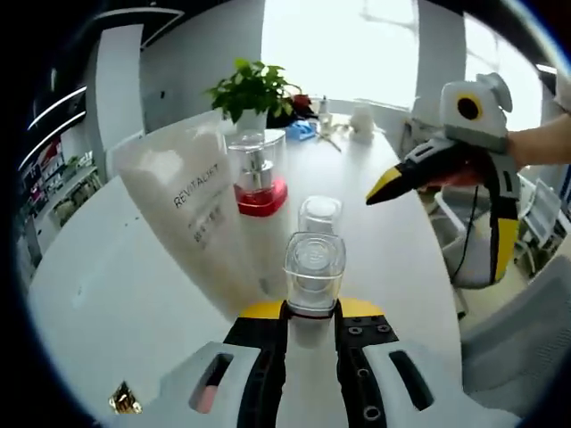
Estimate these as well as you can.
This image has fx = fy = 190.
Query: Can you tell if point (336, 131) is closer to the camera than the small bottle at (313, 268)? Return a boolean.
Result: False
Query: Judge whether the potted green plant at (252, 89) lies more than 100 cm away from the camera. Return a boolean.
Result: False
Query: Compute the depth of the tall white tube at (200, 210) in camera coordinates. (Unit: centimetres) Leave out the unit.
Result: 7.0
